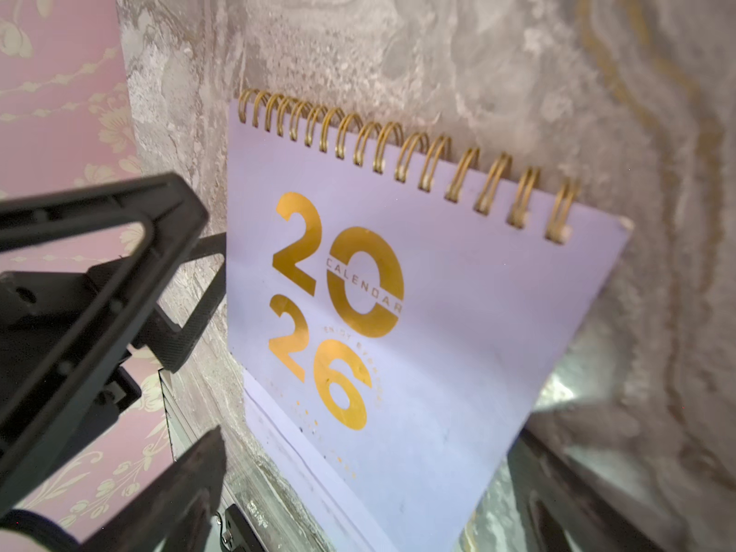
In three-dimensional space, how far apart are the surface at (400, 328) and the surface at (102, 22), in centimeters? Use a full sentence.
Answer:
The actual distance between the surface at (400, 328) and the surface at (102, 22) is close to 38.4 centimeters.
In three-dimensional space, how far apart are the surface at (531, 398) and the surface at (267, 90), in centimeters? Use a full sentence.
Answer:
The actual distance between the surface at (531, 398) and the surface at (267, 90) is close to 15.2 centimeters.
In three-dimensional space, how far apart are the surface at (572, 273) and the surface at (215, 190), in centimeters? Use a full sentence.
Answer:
The actual distance between the surface at (572, 273) and the surface at (215, 190) is close to 19.5 centimeters.
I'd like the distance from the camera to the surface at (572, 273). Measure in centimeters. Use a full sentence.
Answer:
Relative to the camera, the surface at (572, 273) sits at a depth of 7.6 centimeters.
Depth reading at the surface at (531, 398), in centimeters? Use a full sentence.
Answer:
The distance between the camera and the surface at (531, 398) comes out to 8.5 centimeters.
